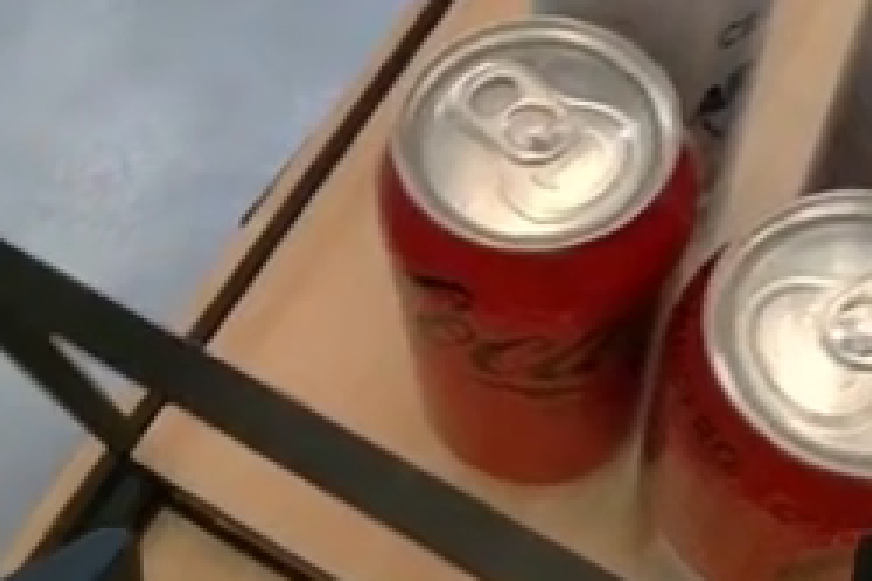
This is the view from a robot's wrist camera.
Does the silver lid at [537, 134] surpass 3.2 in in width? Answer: no
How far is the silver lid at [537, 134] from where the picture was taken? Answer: 8.6 in or so.
